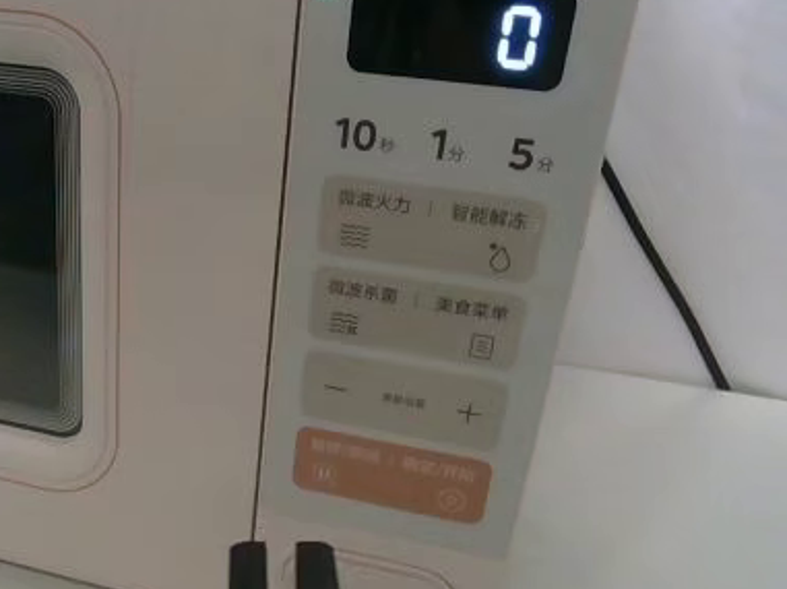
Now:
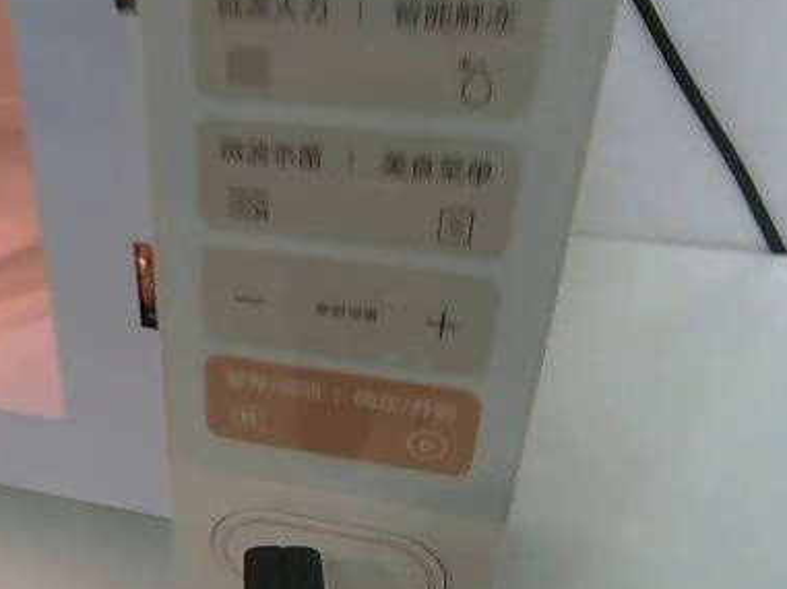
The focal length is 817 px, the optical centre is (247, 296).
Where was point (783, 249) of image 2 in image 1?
[726, 385]
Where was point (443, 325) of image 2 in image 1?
[469, 413]
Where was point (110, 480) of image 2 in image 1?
[205, 522]
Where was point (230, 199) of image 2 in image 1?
[331, 319]
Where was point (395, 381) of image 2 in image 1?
[433, 451]
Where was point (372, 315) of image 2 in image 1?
[421, 403]
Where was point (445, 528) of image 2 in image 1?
[460, 565]
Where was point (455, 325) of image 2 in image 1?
[477, 413]
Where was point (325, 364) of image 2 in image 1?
[384, 437]
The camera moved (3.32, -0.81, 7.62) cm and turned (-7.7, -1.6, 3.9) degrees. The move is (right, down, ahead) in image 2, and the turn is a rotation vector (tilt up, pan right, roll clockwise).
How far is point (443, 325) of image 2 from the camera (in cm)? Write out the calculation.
In image 1: (469, 413)
Lens distortion: small
With the camera's turn undone = (469, 413) rotated by (7.7, 1.6, -3.9) degrees = (495, 287)
Parallax in x = 495 - 443 = 52 px
Pixels from centre = 495 - 247 = 248 px
Depth = (focal length * move right - pixels from centre * move ahead) / parallax = (817 * 3.32 - 248 * 7.62) / 52 = (2712.44 - 1889.76) / 52 = 822.68 / 52 = 15.8 cm
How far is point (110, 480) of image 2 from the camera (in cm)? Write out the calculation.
In image 1: (205, 522)
Lens distortion: small
With the camera's turn undone = (205, 522) rotated by (7.7, 1.6, -3.9) degrees = (240, 409)
Parallax in x = 240 - 110 = 130 px
Pixels from centre = 240 - 247 = -7 px
Depth = (focal length * move right - pixels from centre * move ahead) / parallax = (817 * 3.32 - (-7) * 7.62) / 130 = (2712.44 - (-53.34)) / 130 = 2765.78 / 130 = 21.3 cm
